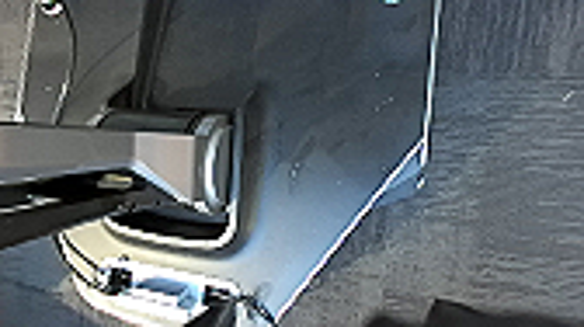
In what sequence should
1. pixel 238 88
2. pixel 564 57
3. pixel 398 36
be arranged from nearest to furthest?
pixel 398 36, pixel 238 88, pixel 564 57

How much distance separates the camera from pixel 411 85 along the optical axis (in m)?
0.366

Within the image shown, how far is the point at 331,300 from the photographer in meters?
0.709

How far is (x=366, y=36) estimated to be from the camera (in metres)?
0.380

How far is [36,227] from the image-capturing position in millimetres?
200

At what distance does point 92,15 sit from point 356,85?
434mm

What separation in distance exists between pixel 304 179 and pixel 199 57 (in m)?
0.253

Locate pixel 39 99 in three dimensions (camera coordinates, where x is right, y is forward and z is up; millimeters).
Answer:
(-405, 500, 111)

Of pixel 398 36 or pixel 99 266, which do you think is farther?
pixel 99 266

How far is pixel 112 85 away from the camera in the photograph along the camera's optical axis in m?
0.467

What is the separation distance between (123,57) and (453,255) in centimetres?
71.7

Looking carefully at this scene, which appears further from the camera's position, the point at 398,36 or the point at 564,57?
the point at 564,57

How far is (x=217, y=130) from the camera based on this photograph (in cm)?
35.1

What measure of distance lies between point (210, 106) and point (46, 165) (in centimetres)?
28.1

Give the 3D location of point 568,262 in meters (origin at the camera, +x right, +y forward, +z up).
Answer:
(0.546, 0.577, -0.185)

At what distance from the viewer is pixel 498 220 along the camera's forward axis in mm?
604

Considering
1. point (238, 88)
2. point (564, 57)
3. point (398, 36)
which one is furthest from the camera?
point (564, 57)

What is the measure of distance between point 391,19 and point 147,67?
362 mm

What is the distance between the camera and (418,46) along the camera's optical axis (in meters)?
0.365

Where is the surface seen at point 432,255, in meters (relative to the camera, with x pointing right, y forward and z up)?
(0.316, 0.640, -0.190)

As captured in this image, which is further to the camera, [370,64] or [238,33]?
[238,33]

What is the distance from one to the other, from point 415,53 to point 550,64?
39.3 centimetres

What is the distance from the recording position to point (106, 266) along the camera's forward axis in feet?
1.473
